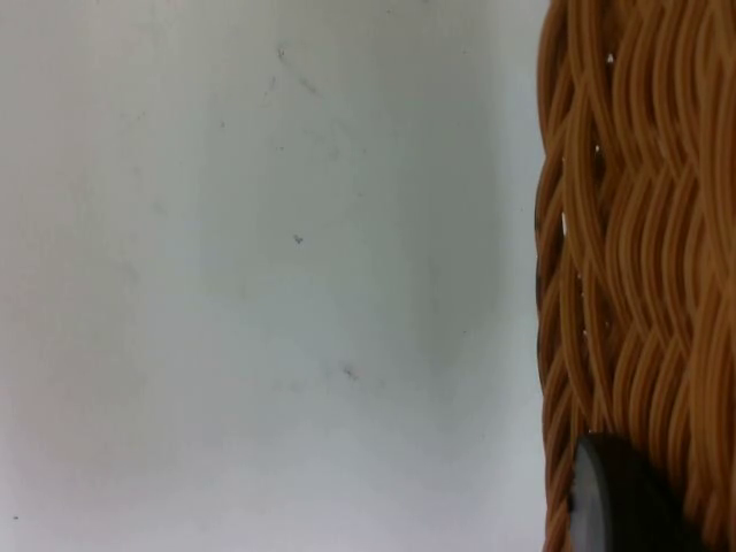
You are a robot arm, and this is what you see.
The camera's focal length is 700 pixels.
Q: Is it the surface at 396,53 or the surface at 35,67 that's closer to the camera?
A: The nearer to the camera, of the surface at 396,53 and the surface at 35,67, is the surface at 35,67.
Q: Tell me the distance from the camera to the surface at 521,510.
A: Looking through the camera, the surface at 521,510 is about 35.0 centimeters away.
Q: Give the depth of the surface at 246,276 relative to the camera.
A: Relative to the camera, the surface at 246,276 sits at a depth of 27.0 centimeters.
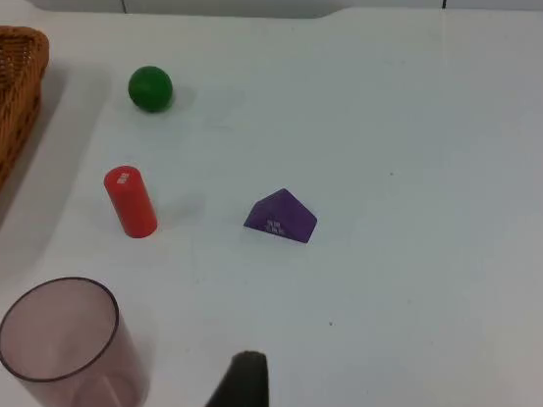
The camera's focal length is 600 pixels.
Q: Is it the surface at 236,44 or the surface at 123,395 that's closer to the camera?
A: The nearer to the camera, of the surface at 236,44 and the surface at 123,395, is the surface at 123,395.
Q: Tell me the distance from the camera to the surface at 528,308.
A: Looking through the camera, the surface at 528,308 is about 44.4 centimeters away.
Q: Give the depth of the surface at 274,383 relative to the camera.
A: Relative to the camera, the surface at 274,383 sits at a depth of 41.4 centimeters.
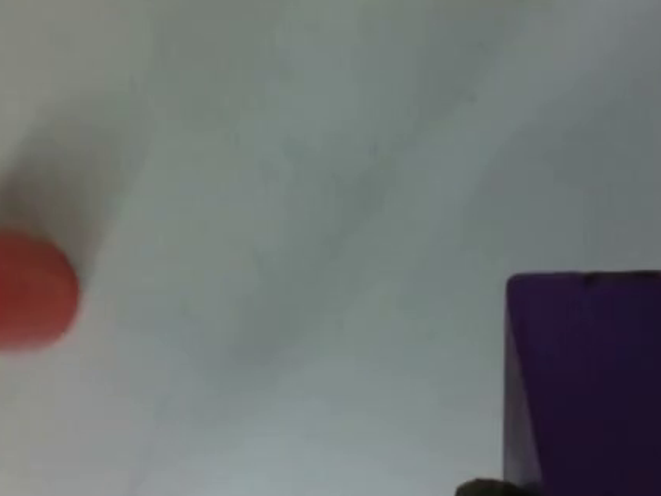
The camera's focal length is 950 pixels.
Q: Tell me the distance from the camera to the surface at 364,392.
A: Looking through the camera, the surface at 364,392 is about 24.7 centimeters away.
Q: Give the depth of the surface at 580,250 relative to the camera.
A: Relative to the camera, the surface at 580,250 sits at a depth of 25.0 centimeters.
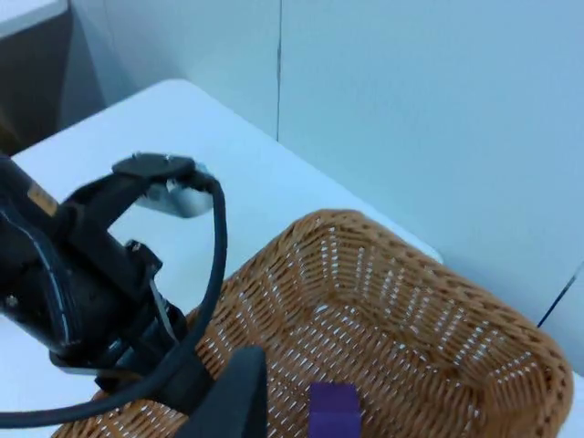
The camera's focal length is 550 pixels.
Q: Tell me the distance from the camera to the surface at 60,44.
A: Looking through the camera, the surface at 60,44 is about 107.6 centimeters away.
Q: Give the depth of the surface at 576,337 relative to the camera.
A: Relative to the camera, the surface at 576,337 sits at a depth of 58.2 centimeters.
